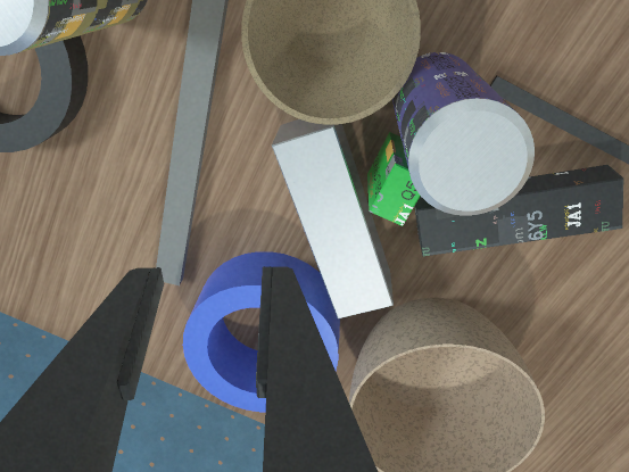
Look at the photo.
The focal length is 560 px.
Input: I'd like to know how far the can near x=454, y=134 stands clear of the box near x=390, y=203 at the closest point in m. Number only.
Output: 0.007
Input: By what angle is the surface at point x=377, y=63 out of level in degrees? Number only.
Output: 58
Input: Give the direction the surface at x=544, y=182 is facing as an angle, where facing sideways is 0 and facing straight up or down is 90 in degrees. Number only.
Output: 0
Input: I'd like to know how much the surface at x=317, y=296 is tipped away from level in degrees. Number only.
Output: 90
